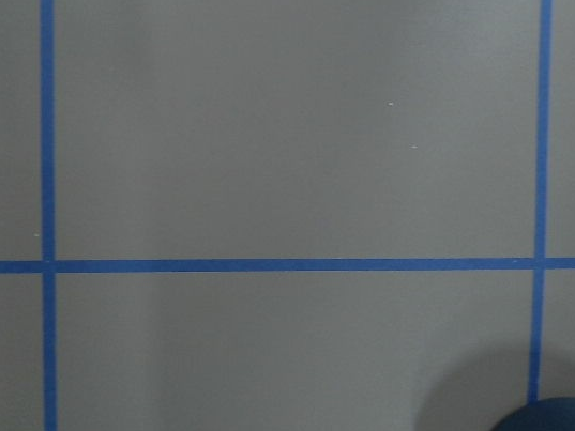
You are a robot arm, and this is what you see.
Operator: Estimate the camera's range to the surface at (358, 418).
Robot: 43.9 cm
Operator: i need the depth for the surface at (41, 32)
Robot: 41.8 cm
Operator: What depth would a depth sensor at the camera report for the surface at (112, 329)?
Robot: 43.5 cm
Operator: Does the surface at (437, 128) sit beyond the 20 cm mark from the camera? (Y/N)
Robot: Y
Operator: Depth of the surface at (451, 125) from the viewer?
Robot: 42.0 cm
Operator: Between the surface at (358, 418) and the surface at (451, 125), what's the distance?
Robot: 25.8 cm
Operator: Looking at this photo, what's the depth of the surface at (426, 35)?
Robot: 41.4 cm
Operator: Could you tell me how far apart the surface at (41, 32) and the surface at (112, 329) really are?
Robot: 23.6 cm
